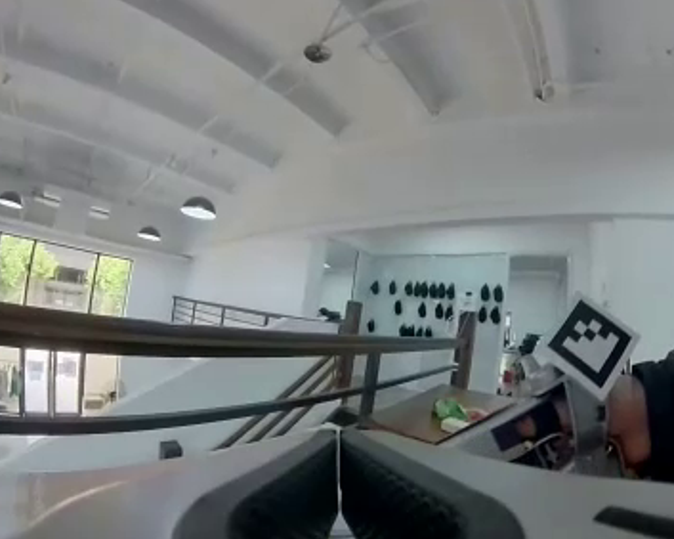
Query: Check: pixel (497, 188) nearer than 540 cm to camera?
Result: Yep.
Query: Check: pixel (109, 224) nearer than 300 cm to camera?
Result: Nope.
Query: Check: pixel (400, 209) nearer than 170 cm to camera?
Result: Nope.
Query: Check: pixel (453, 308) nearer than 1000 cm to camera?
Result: Yep.
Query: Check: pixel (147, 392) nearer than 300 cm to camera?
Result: Yep.
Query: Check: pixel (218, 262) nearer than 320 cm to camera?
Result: Nope.
